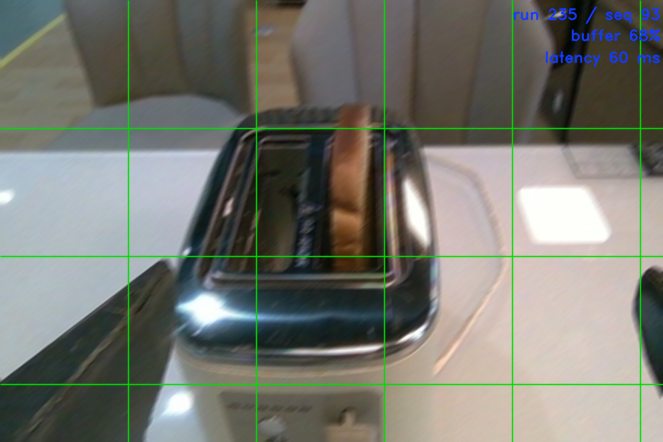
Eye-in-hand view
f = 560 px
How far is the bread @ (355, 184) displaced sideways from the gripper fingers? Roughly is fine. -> From here, 1 centimeter to the left.
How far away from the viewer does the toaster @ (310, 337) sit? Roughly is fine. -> 28 centimeters, roughly.
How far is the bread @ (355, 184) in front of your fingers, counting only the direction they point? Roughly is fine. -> 21 centimeters along the approach axis.
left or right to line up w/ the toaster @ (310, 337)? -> My answer: left.
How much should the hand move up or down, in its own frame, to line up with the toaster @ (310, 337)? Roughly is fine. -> Target offset 14 centimeters down.
